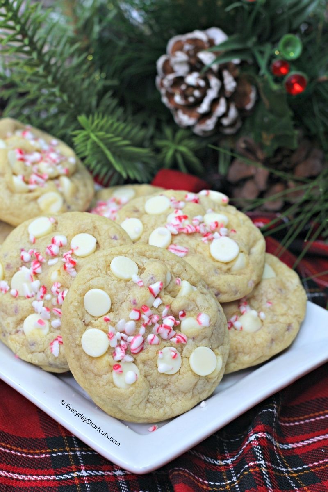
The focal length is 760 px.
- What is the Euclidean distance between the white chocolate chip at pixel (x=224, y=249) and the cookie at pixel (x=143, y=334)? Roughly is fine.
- about 6 cm
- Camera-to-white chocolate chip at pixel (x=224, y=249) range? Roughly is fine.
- about 34 cm
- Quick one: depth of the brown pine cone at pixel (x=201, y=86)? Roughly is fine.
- about 43 cm
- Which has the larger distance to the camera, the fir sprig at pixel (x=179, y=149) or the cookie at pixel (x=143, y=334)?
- the fir sprig
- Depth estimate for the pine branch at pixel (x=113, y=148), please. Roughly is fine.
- about 41 cm
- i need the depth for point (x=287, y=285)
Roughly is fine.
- about 36 cm
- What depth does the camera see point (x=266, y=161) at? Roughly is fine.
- about 44 cm
